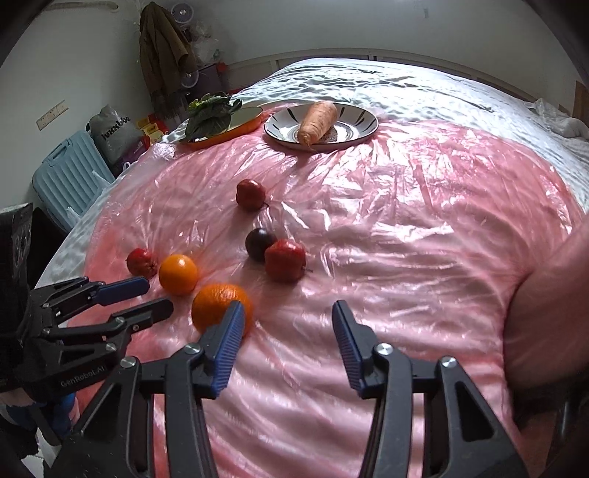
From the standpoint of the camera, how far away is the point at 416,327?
130 millimetres

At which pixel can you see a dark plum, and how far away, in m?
(259, 239), 0.192 m

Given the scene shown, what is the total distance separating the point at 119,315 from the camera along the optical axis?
0.121 meters

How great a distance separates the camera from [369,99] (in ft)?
1.321

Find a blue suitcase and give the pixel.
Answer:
[70,169]

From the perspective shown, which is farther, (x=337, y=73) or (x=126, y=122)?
(x=126, y=122)

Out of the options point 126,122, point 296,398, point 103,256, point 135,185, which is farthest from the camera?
point 126,122

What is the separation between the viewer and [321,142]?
30.2 centimetres

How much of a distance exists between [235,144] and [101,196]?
0.339 m

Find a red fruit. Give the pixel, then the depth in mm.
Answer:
[284,258], 171 mm

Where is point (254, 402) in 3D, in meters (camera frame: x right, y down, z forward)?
(-0.021, 0.098, 0.117)

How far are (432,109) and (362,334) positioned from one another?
19.93 inches

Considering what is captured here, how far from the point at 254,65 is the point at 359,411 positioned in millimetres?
2254

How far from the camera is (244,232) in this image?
220mm

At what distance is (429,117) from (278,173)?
0.332m

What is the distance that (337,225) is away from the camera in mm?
194

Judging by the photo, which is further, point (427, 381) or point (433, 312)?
point (433, 312)

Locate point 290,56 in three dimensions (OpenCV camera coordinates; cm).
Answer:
(2.0, -157.6, 139.4)

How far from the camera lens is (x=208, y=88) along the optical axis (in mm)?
1554

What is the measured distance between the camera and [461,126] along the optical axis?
0.290 meters
